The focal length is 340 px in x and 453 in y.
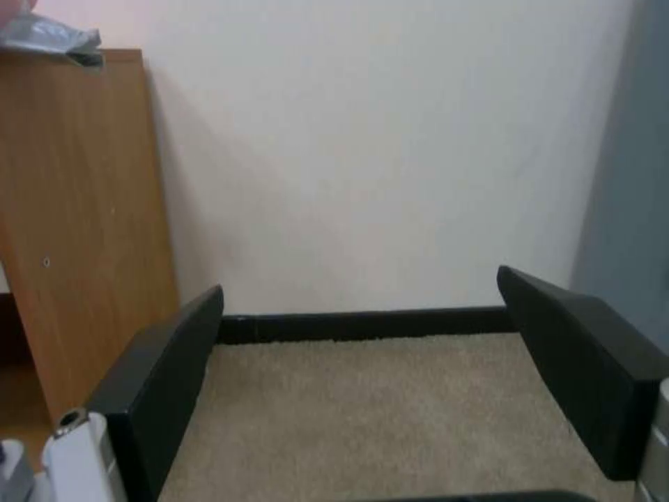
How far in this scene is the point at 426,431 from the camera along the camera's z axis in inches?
23.03

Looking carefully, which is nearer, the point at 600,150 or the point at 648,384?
the point at 648,384

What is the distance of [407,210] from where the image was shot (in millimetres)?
661

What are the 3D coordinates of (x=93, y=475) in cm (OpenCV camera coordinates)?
(-5.1, 3.5, 7.1)

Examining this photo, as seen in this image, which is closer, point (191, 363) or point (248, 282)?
point (191, 363)

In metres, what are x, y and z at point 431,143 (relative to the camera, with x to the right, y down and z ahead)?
(0.173, -0.151, 0.621)

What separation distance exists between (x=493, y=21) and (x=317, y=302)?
499mm

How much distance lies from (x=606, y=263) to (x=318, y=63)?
1.950 ft

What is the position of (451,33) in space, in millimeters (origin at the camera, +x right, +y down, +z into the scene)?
(192, -276, 565)

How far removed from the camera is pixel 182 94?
0.58 meters

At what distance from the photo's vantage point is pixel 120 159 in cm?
48.8

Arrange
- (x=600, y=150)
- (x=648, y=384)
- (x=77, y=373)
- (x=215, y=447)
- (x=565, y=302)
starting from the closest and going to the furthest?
(x=648, y=384), (x=565, y=302), (x=77, y=373), (x=215, y=447), (x=600, y=150)

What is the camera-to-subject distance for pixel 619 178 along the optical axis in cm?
59.7

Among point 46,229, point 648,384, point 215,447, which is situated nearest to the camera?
point 648,384

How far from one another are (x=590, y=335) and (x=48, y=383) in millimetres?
474

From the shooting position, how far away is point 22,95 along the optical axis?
1.066ft

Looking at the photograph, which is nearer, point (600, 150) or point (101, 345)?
point (101, 345)

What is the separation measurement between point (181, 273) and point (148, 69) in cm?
29.0

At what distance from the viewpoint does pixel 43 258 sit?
350 mm

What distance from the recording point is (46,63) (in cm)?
35.4

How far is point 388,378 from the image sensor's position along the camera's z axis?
0.67 metres

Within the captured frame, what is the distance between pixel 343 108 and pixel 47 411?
0.58 meters

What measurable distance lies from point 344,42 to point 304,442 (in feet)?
1.65
